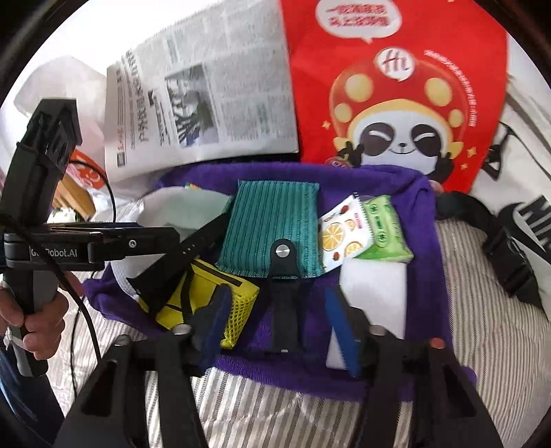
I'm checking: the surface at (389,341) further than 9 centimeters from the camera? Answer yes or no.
no

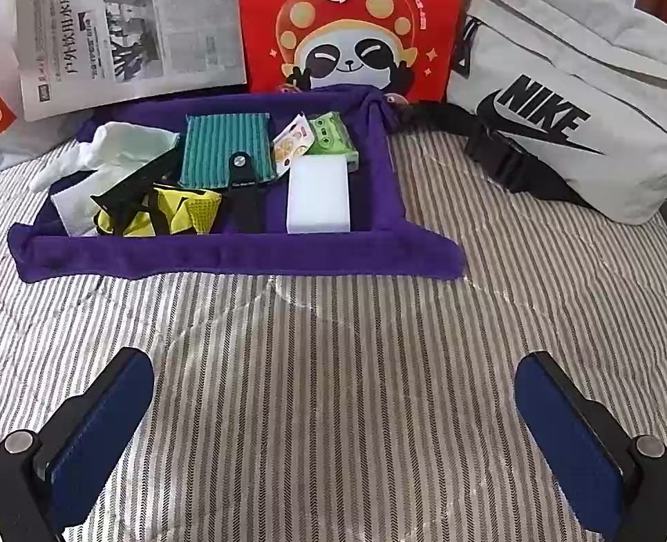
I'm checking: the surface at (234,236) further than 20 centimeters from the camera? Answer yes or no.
yes

